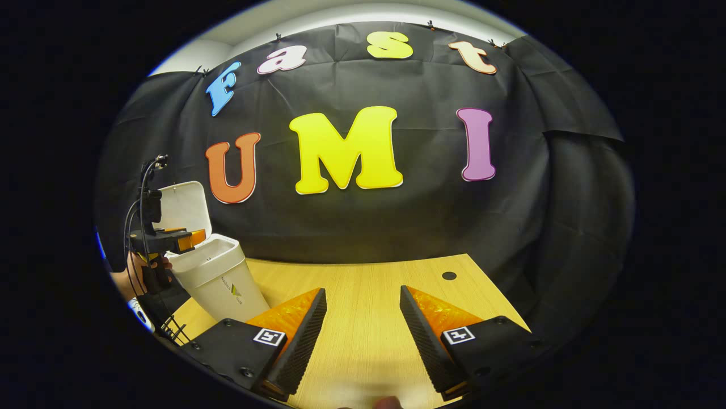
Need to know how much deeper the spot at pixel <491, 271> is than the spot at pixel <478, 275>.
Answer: Approx. 138 mm.
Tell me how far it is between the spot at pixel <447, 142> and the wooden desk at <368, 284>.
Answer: Approx. 628 mm.
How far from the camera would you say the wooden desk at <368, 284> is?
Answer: Approx. 601 mm.
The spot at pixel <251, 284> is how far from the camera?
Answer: Approx. 360 mm.
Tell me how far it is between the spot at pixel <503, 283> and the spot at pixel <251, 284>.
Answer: Approx. 1183 mm.
